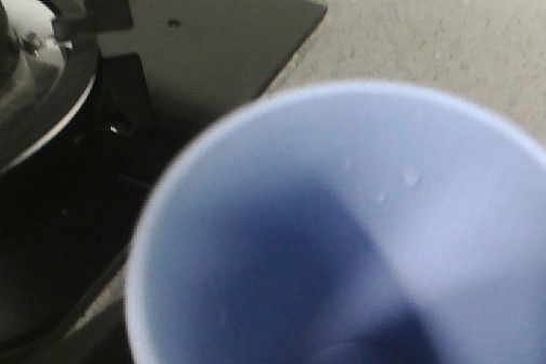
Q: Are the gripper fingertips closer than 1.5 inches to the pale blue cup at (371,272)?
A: yes
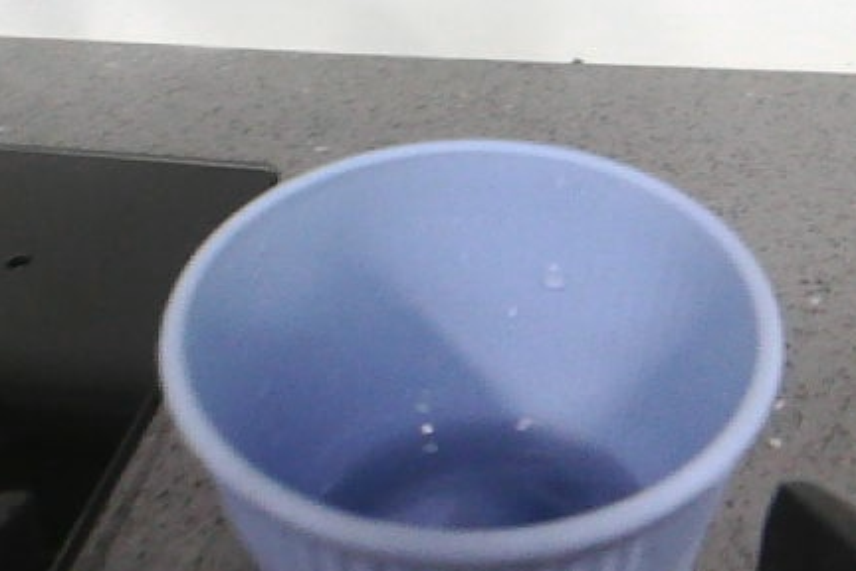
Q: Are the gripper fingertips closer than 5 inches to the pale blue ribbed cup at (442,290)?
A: yes
